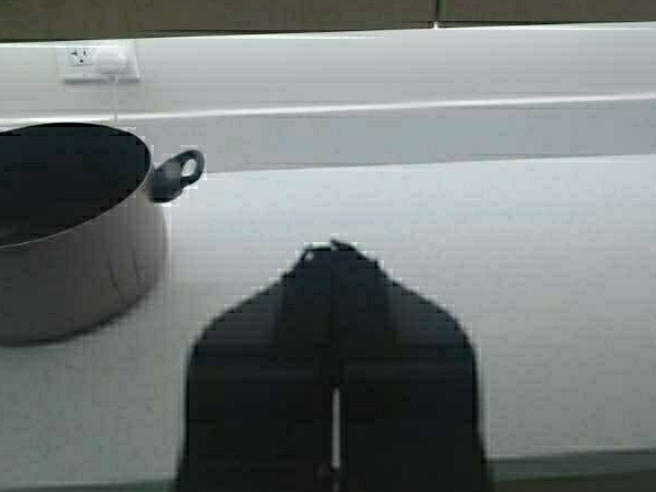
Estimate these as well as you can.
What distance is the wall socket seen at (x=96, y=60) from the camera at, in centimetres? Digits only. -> 91.4
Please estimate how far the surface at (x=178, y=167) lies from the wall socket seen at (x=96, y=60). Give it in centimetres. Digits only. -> 25.0
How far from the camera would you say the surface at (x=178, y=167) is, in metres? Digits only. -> 0.770
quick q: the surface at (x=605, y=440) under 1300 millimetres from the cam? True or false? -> True.
